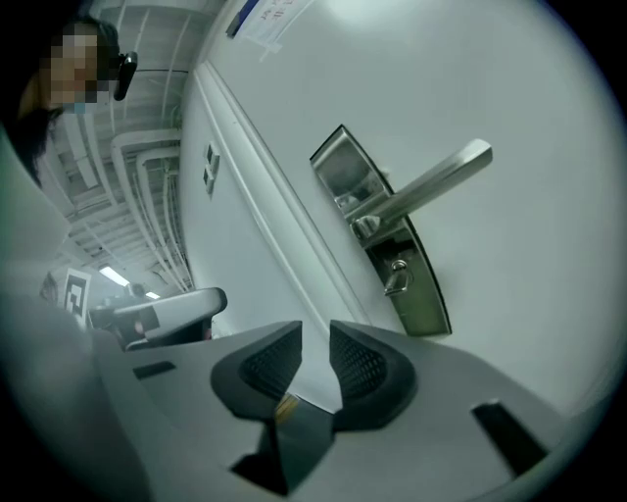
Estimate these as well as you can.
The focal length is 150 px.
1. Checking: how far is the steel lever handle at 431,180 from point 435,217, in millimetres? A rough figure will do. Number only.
72
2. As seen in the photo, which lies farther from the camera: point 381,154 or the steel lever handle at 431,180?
point 381,154
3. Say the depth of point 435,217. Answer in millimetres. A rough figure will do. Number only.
134
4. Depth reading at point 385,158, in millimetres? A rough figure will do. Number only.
144
